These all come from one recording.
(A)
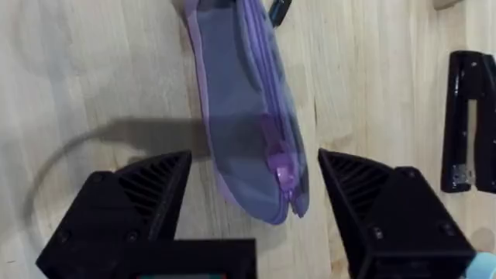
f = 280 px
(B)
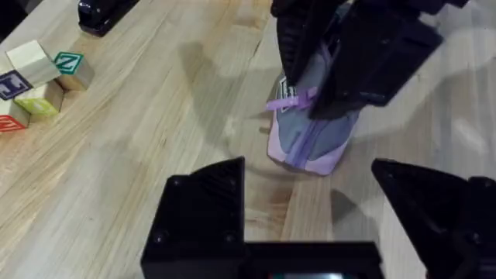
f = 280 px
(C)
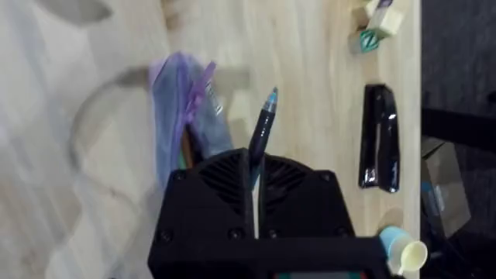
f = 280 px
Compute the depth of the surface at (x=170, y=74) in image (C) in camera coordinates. approximately 0.306 m
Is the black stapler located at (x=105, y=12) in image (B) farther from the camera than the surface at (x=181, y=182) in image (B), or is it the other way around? the black stapler located at (x=105, y=12) in image (B)
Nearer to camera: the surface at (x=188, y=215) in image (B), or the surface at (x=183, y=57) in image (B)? the surface at (x=188, y=215) in image (B)
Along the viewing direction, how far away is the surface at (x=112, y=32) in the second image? approximately 0.378 m
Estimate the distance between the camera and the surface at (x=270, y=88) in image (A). approximately 0.194 m
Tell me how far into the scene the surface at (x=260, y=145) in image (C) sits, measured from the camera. approximately 0.193 m
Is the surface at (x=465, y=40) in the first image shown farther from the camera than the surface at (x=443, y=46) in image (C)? no
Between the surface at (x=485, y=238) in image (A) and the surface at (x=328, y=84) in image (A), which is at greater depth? the surface at (x=485, y=238) in image (A)
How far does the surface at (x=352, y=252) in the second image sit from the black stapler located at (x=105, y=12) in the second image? approximately 0.405 m
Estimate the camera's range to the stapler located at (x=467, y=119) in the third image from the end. approximately 0.357 m
